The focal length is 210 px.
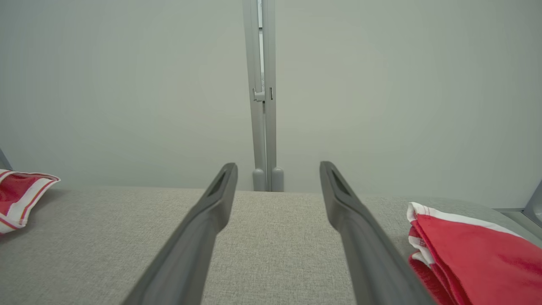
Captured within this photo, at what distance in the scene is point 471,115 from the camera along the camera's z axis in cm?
54.6

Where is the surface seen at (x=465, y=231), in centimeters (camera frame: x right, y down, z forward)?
(20.6, 8.4, 21.2)

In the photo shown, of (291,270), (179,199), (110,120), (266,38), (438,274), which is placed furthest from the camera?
(110,120)

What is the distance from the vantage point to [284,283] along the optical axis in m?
0.204

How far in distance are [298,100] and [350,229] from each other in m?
0.521

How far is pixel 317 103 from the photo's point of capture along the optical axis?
0.565 m

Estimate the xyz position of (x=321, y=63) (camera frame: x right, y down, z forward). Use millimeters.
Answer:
(130, -226, 529)

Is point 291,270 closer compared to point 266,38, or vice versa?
point 291,270

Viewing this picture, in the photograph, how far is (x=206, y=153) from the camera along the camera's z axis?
2.071ft

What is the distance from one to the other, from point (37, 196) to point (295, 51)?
0.588 meters

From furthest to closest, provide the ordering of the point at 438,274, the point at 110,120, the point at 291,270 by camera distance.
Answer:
the point at 110,120, the point at 291,270, the point at 438,274

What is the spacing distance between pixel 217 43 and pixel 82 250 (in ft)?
1.611

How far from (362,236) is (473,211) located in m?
0.388

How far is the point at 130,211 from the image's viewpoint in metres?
0.306

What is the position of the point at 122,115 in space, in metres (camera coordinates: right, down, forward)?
(-0.430, -0.106, 0.599)

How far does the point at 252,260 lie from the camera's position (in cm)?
22.8

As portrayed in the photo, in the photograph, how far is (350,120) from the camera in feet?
1.885

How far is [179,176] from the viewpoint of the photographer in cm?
66.7

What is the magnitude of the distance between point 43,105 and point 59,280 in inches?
26.13

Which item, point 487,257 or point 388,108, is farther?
point 388,108

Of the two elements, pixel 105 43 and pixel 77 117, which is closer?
pixel 105 43

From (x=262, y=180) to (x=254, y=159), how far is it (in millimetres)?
73

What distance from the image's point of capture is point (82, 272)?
21.2 cm
